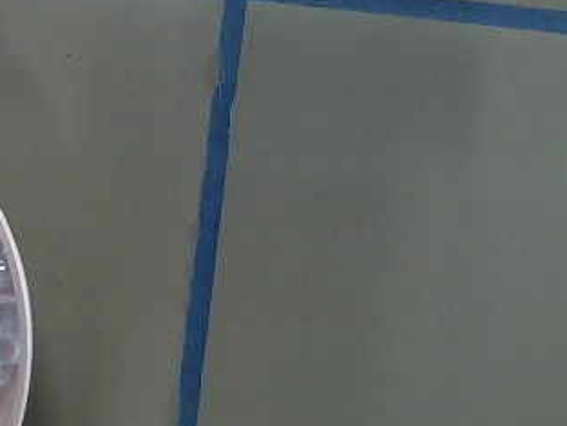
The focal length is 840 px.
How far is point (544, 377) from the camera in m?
0.380

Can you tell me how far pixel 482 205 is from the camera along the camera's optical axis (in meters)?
0.379

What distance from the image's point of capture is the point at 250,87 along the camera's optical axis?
37.2 centimetres

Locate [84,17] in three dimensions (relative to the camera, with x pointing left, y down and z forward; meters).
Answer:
(0.089, -0.088, 0.366)

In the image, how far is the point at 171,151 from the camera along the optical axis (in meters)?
0.368

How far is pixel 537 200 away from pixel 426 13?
0.096m

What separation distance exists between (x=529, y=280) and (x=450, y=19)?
12.0 cm

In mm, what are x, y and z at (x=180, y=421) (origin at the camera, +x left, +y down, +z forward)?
(45, 91, 366)

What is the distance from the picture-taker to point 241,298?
369mm

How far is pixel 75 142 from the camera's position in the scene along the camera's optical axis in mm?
364

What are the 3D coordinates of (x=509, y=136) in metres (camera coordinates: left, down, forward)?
(-0.099, -0.034, 0.381)

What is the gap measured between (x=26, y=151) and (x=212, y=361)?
0.124 m

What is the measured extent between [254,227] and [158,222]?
0.139 ft

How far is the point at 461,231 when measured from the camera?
1.242ft

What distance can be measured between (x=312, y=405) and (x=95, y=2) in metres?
0.202

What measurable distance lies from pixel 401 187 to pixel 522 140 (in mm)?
58

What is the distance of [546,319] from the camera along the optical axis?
38.1cm

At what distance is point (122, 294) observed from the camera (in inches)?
14.35
